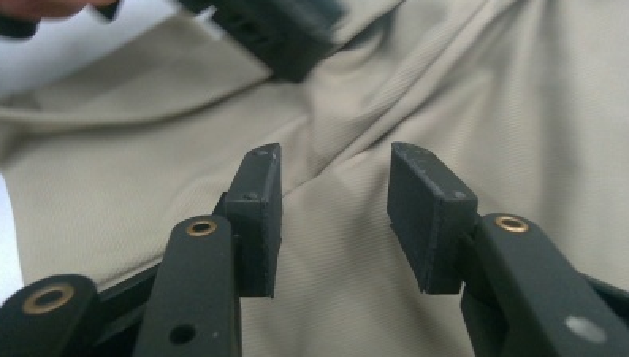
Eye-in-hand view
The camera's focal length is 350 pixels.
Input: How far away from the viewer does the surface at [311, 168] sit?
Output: ~5.4 in
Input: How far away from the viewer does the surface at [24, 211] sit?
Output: ~5.7 in
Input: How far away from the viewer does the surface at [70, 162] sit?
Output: ~6.1 in
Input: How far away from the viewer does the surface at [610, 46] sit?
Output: ~5.7 in
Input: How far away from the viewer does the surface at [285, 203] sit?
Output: ~5.2 in
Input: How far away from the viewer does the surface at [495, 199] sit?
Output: ~4.8 in
